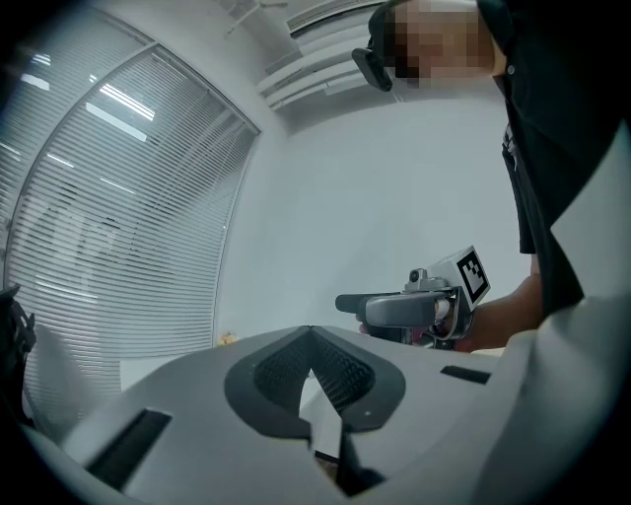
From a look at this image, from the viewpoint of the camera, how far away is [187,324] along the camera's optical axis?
59.3cm

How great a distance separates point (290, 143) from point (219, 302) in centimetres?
152.9

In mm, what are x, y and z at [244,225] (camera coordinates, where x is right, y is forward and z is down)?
(-472, 929, -180)

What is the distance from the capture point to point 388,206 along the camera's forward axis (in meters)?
0.768

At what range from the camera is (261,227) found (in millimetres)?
1070

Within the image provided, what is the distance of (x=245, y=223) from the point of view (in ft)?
3.075

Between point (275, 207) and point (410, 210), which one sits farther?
point (275, 207)

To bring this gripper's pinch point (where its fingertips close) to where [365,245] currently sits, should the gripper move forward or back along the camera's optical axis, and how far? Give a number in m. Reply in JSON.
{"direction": "forward", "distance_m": 0.667}

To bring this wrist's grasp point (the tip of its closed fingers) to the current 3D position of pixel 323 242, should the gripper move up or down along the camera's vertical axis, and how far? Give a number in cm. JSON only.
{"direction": "up", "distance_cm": 11.4}

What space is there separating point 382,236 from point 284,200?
0.756m

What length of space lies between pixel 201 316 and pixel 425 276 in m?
0.977

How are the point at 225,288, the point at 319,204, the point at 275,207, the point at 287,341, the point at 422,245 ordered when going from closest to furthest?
1. the point at 287,341
2. the point at 422,245
3. the point at 225,288
4. the point at 319,204
5. the point at 275,207

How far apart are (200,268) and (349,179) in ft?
3.452

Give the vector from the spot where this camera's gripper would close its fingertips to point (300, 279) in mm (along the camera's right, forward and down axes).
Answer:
(-97, 777, 113)

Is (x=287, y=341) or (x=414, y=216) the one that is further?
(x=414, y=216)

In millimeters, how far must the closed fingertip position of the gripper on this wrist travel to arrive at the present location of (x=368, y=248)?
717

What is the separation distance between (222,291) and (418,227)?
1.145m

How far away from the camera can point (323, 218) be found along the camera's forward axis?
3.011 ft

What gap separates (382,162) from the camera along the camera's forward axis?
84.7 cm

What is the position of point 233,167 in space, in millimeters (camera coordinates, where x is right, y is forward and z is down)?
(-550, 850, -575)

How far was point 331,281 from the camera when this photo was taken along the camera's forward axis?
805 mm

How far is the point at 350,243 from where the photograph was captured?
0.813 metres

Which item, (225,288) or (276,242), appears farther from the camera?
(276,242)

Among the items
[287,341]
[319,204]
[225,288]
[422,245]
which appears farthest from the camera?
[319,204]

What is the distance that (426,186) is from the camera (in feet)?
2.289

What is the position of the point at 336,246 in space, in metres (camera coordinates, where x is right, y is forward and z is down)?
(0.125, 0.842, -0.035)

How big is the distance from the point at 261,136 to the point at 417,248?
4.601 ft
